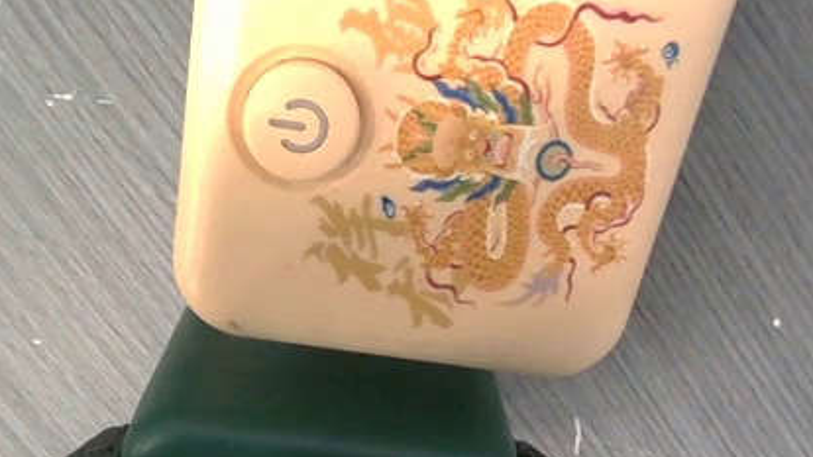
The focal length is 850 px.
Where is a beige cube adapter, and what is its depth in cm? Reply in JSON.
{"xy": [462, 18], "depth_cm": 8.9}
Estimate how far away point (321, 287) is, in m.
0.102
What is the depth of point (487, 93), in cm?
9.2
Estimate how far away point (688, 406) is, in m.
0.192
